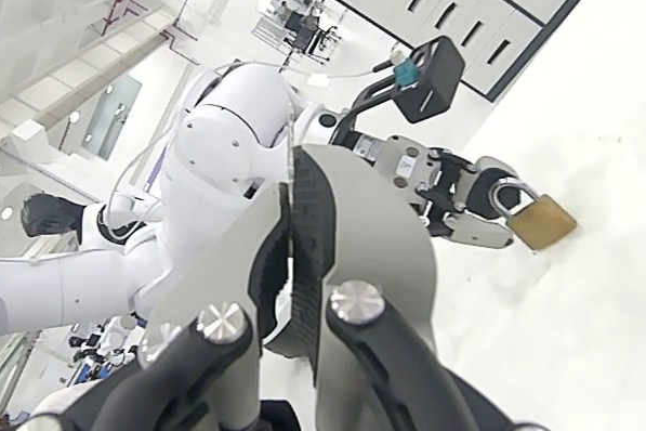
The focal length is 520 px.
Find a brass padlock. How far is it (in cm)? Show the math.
Position in the image: (542, 223)
Edges: (496, 181), (559, 240)
Apparent size = sqrt((559 - 496)^2 + (240 - 181)^2) = 86 px
Real size: about 6.5 cm
Depth = focal length * real size / apparent size = 520 * 6.5 / 86 = 39.3 cm
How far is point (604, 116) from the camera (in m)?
0.42
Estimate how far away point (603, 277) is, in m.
0.34
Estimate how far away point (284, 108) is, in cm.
45.7
